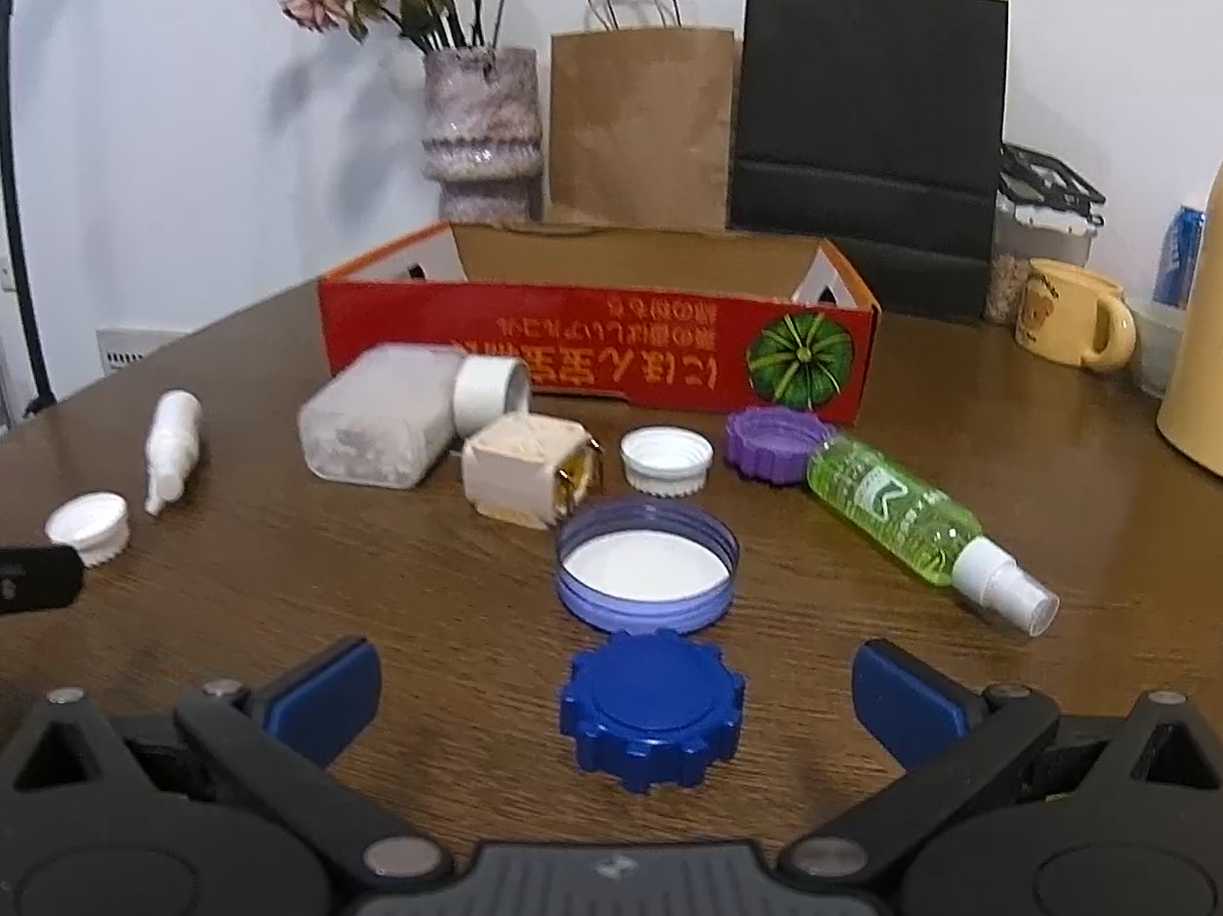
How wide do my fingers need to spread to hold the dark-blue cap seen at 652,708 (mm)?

52 mm

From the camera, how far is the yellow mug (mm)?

533 mm

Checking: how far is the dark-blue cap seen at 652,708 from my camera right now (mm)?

194 mm

